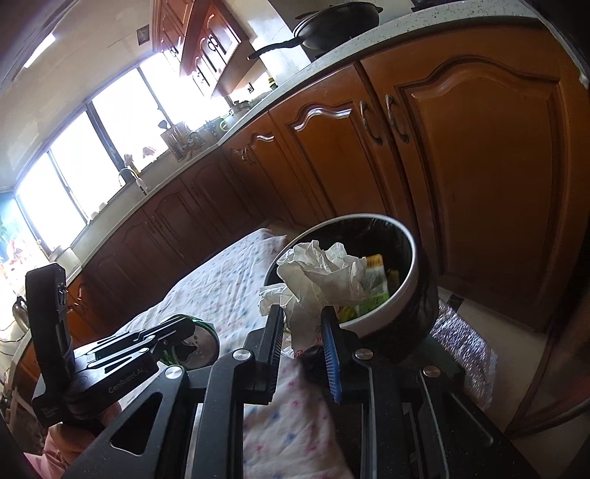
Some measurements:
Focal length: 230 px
depth reading for the spot at column 405, row 159	1.5 ft
est. distance the spot at column 238, row 165 to the spot at column 133, row 234	3.0 ft
dist the spot at column 405, row 159 to the spot at column 189, row 186	4.8 ft
